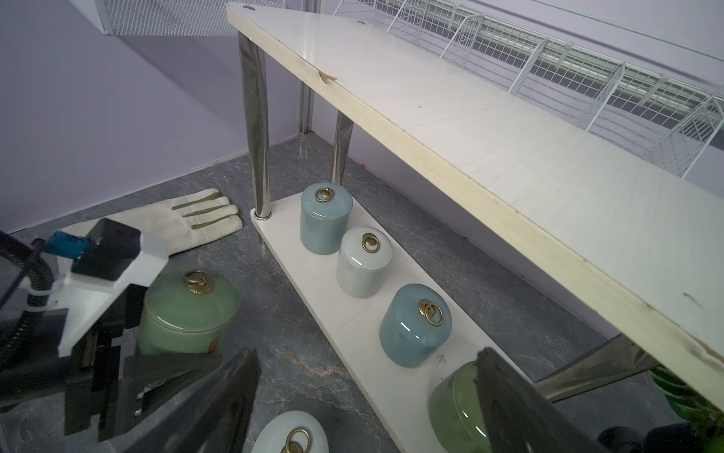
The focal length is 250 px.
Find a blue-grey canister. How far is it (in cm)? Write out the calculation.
Pixel: (325, 197)
Endpoints: (325, 254), (327, 182)
Size in the image = √((327 - 325)² + (254 - 182)²) = 72 px
Real size ≈ 11.1 cm
Depth = focal length × real size / size in the image = 250 × 11.1 / 72 = 38.5 cm
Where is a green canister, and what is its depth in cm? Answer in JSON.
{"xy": [192, 301], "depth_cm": 23.6}
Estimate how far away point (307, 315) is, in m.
0.419
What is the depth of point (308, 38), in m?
0.236
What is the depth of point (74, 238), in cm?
17.4
